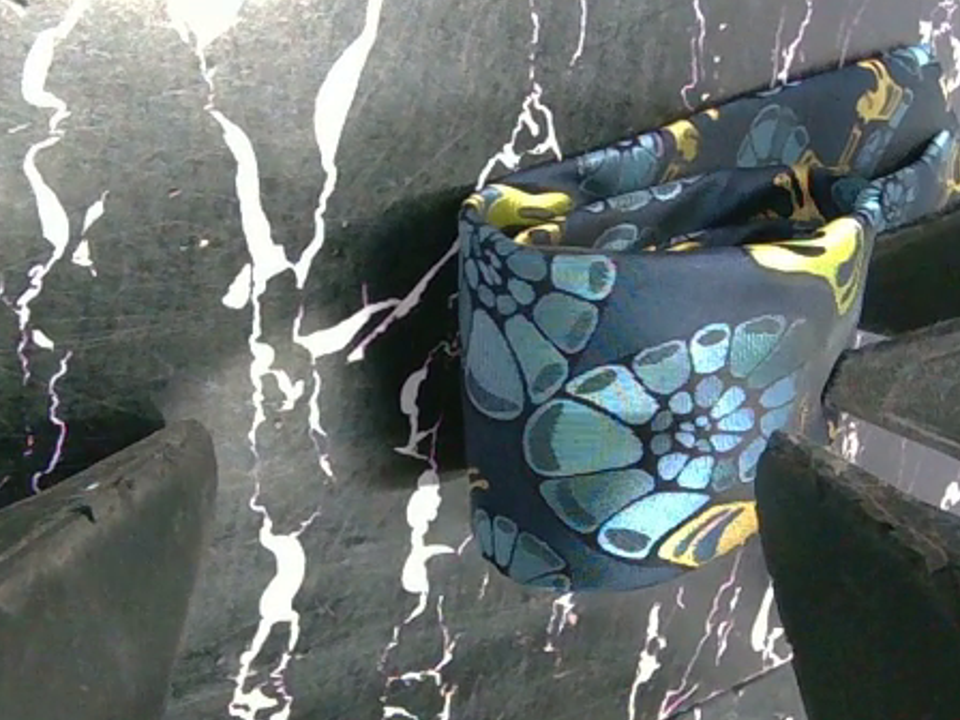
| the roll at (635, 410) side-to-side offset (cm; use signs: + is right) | 2.5 |
